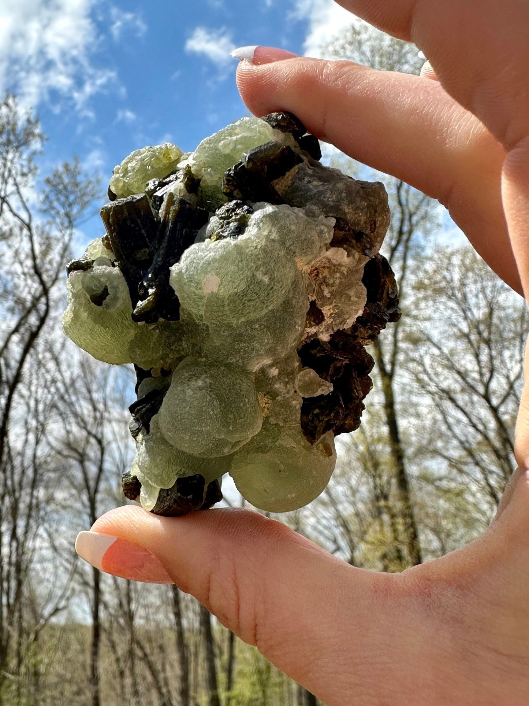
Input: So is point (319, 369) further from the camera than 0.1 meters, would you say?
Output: Yes.
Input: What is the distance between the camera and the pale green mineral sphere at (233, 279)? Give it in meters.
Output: 0.142 meters.
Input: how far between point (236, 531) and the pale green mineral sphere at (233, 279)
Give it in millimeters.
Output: 56 millimeters.
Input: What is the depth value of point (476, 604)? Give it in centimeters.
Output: 13.3 centimeters.
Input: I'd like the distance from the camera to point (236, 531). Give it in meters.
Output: 0.159 meters.
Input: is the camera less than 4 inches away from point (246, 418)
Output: No.
